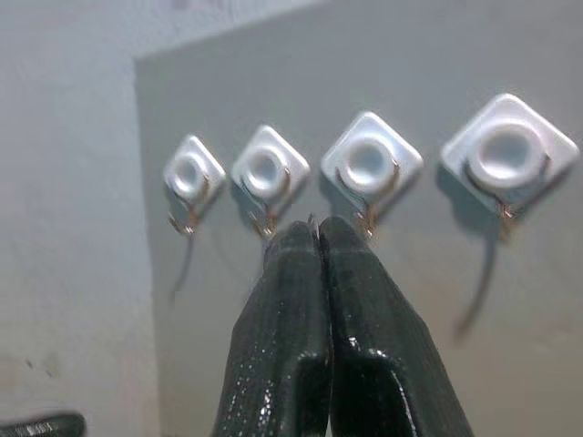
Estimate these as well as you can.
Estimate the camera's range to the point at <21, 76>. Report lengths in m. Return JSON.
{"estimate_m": 0.347}

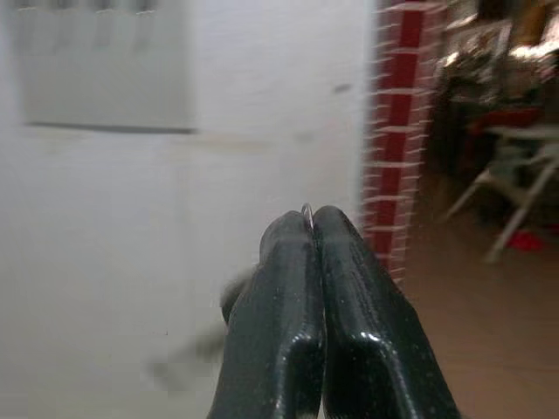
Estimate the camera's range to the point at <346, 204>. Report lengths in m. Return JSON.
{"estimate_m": 0.559}

